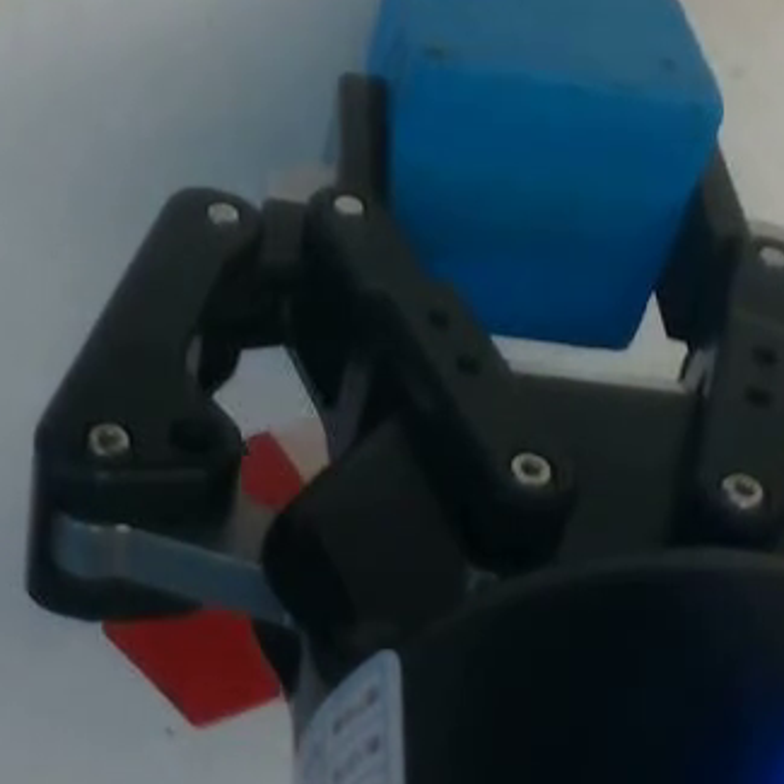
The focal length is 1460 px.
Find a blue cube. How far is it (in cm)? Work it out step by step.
Location: (556, 92)
Edges: (391, 123), (700, 175)
Apparent span = sqrt((700 - 391)**2 + (175 - 123)**2) = 313 px
Actual span ~ 4.3 cm
Depth = focal length * actual span / apparent span = 1460 * 4.3 / 313 = 20.1 cm
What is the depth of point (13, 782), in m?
0.480
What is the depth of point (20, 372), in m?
0.375
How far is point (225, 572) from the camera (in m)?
0.150
